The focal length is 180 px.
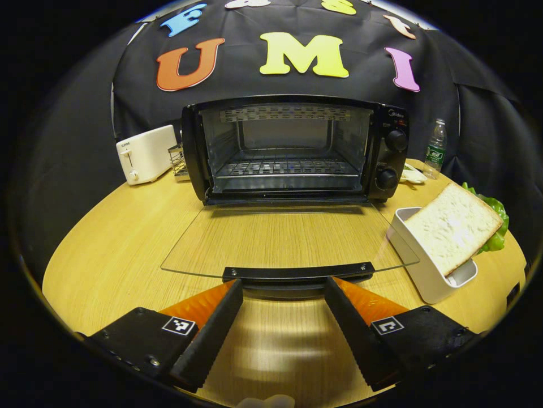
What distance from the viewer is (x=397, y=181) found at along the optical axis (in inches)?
8.92

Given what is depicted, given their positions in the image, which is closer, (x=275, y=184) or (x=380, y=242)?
(x=380, y=242)

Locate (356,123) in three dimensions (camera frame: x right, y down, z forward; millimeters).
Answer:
(139, -156, 252)

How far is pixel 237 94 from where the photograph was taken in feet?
1.64

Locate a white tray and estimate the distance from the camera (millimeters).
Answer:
(427, 272), 120 millimeters

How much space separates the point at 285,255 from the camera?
0.20 meters

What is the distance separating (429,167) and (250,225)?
50.5 centimetres

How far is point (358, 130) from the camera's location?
24.6cm

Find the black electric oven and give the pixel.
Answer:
(294, 148)

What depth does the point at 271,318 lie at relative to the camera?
13.0 centimetres

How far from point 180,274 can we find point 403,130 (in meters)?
0.36

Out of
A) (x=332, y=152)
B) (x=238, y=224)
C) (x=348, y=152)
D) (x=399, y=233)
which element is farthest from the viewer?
(x=332, y=152)

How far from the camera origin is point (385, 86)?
17.26 inches

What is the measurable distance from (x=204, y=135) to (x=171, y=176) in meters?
0.28

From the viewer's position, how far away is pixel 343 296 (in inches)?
4.06

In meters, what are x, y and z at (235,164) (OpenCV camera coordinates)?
(-0.070, -0.086, 0.330)

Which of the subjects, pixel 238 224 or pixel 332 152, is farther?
pixel 332 152

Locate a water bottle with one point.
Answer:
[436, 148]

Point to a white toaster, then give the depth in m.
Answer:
[146,154], 0.365 m

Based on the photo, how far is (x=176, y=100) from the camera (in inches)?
19.47

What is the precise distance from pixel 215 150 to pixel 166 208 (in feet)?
0.49

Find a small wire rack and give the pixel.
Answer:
(177, 162)
